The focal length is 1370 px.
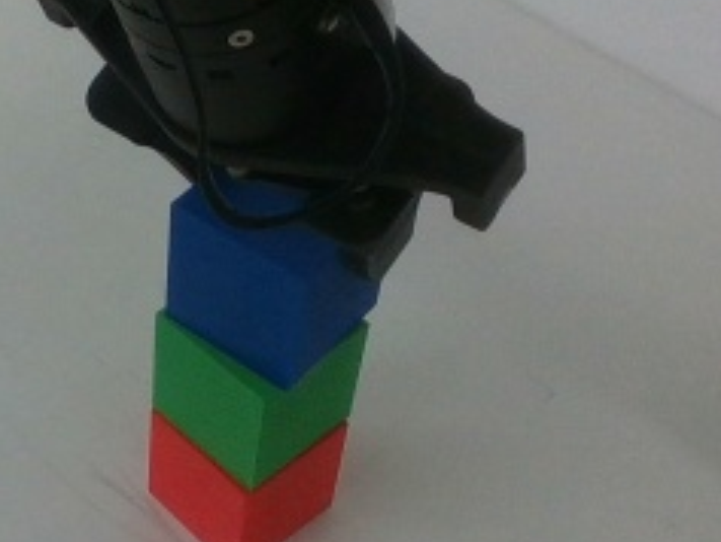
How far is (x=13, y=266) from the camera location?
1.909 ft

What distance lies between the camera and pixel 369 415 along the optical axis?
1.835 ft

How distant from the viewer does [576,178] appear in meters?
0.694

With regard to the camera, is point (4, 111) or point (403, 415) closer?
point (403, 415)

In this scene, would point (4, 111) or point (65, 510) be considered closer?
point (65, 510)

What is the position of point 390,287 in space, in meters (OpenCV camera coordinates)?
(0.013, 0.007, 0.617)

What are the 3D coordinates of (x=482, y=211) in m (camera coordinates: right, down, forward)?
(0.028, -0.014, 0.341)

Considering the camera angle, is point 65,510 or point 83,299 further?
point 83,299

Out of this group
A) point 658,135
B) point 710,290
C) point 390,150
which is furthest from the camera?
point 658,135

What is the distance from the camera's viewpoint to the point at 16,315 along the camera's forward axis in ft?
1.843

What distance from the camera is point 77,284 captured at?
0.581m

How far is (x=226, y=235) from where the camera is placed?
407 millimetres

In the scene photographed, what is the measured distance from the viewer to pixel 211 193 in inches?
14.40

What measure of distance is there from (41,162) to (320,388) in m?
0.240

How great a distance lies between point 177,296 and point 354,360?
0.064m

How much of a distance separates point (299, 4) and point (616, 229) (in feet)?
1.300

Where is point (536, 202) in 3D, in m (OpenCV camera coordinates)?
(0.081, -0.032, 0.676)

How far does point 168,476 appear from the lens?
49.5cm

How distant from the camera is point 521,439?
56.5 centimetres

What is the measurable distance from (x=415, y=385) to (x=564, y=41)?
0.276m

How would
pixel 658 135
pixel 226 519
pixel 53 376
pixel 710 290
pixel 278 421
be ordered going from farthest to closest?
pixel 658 135, pixel 710 290, pixel 53 376, pixel 226 519, pixel 278 421

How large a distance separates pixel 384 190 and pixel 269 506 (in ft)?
0.504

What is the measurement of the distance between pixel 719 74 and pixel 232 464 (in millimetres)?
388
